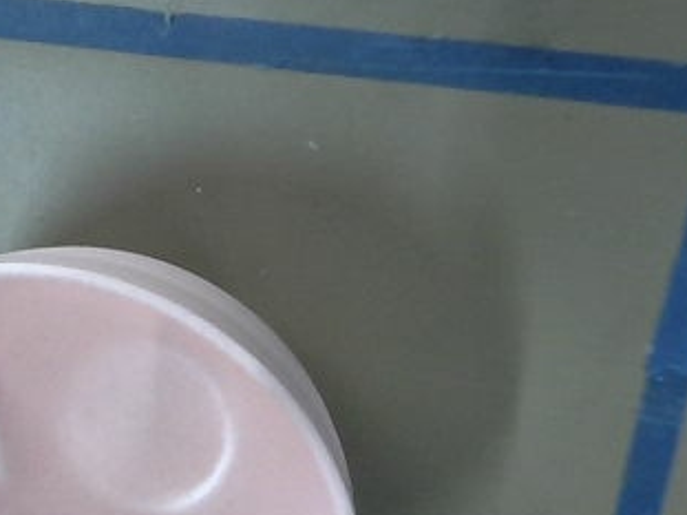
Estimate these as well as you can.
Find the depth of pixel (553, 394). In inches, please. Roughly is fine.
9in.
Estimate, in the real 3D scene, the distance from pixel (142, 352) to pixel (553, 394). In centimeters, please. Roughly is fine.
9cm.
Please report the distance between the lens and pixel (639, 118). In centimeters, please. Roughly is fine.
21cm.
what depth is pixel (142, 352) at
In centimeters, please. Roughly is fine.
24cm.
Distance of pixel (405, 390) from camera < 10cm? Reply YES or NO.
NO.
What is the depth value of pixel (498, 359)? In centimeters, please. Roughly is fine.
23cm.
